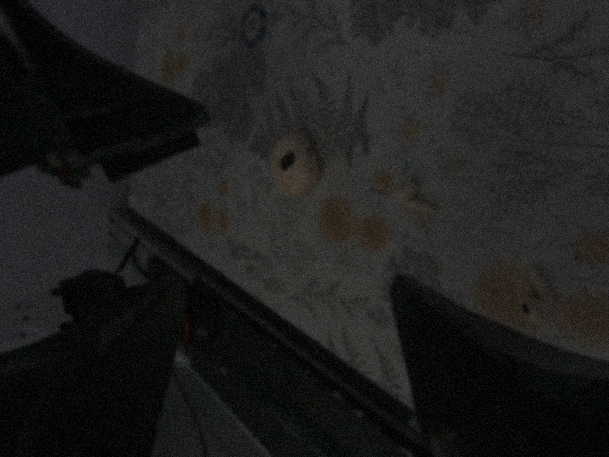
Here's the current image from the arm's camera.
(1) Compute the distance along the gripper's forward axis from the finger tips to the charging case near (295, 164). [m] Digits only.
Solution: 0.187
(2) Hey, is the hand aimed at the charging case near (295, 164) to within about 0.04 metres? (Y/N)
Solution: N
